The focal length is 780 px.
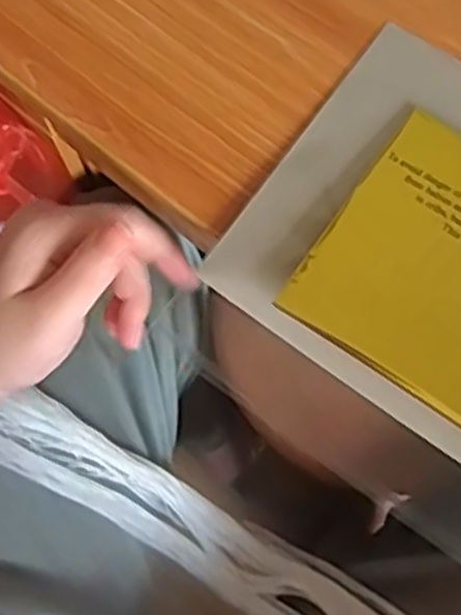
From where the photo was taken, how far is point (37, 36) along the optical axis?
0.38 m

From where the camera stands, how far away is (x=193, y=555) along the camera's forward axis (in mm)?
577

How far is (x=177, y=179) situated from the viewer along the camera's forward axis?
35.8 cm

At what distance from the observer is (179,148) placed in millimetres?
360

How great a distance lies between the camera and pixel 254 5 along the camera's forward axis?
0.37 m

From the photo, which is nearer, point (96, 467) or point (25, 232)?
point (25, 232)

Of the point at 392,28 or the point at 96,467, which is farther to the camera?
the point at 96,467

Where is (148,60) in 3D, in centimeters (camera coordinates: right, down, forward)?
(-4.1, -12.1, 37.3)

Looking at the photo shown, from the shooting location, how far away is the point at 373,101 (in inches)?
14.23

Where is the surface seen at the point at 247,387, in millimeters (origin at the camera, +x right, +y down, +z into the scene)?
(15, 62, 658)

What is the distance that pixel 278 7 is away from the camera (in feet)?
1.23

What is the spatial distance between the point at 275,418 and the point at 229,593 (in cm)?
13.7

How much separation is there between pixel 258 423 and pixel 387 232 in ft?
1.14

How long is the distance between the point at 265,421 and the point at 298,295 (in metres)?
0.34

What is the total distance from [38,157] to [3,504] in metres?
0.24

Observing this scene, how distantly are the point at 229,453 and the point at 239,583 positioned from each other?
0.46 metres

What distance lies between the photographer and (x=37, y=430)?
1.730ft

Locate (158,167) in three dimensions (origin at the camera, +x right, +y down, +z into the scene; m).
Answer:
(-0.033, -0.065, 0.360)

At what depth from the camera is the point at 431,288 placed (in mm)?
331
